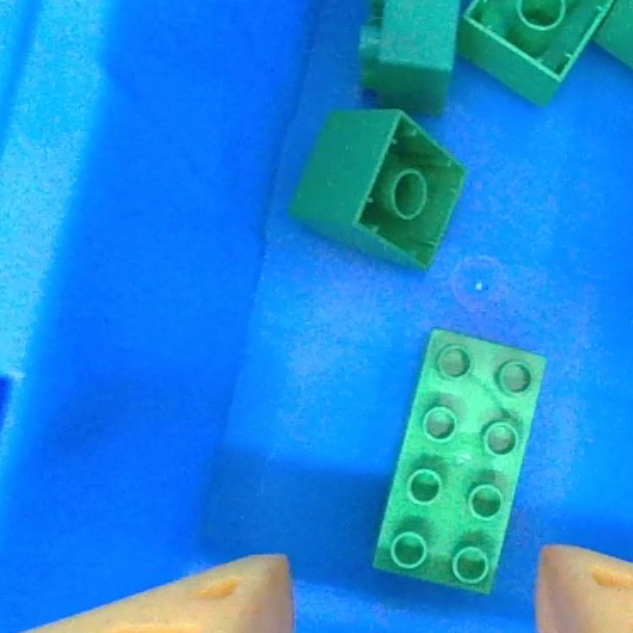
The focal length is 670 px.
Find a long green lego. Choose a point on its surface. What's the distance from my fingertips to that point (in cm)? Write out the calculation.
Where the fingertips would meet: pixel (416, 582), depth ≈ 9.3 cm
Long green lego: pixel (458, 458), depth ≈ 17.1 cm
Forward = object depth - fingertip depth = 17.1 - 9.3 = 7.8 cm
Right of the fingertips ≈ 1.2 cm
Down from the fingertips ≈ -0.3 cm
Total distance = √(forward² + right² + down²) = √(7.8² + 1.2² + (-0.3)²) = 7.9 cm
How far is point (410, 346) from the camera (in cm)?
19.2
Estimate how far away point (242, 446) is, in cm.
18.8
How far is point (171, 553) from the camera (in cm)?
15.9
